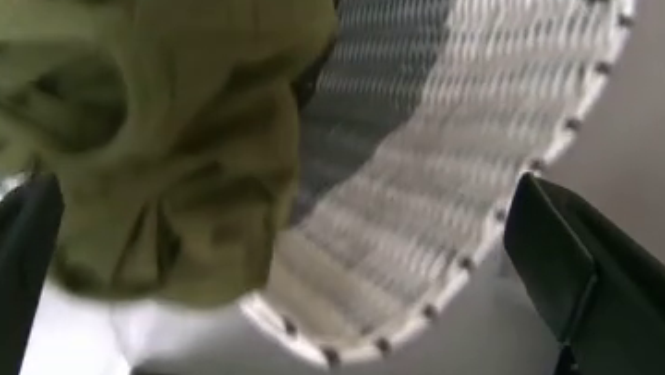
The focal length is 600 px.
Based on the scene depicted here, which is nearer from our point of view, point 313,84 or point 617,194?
point 313,84

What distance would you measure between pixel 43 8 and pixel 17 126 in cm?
4.9

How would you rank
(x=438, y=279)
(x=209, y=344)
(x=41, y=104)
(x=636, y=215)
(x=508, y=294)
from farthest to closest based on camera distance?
(x=508, y=294)
(x=636, y=215)
(x=209, y=344)
(x=438, y=279)
(x=41, y=104)

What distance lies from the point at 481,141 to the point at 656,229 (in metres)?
0.573

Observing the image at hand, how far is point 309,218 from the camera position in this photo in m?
0.447

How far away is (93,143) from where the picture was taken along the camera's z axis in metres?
0.192

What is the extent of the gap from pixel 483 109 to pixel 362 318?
0.168 m

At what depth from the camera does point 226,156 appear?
0.683 feet

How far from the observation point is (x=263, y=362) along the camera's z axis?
80.9 cm

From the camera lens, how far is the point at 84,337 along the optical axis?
67.3 centimetres

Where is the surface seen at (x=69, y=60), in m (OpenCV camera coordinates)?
(-0.082, -0.040, 0.178)

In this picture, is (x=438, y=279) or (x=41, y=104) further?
(x=438, y=279)

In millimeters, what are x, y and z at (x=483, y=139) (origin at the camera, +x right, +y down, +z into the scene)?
(93, -30, 400)

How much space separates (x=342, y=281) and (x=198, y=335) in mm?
435

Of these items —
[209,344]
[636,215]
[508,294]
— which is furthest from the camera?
[508,294]

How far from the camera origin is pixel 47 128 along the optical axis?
197 mm

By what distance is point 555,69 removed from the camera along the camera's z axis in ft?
1.270

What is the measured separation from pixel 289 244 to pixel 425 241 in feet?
0.336

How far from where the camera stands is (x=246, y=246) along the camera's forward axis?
0.224 m

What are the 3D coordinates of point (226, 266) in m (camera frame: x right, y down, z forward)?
(-0.042, 0.031, 0.229)

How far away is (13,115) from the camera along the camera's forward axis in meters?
0.202

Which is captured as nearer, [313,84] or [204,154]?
[204,154]

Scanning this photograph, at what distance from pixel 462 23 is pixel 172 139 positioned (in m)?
0.331
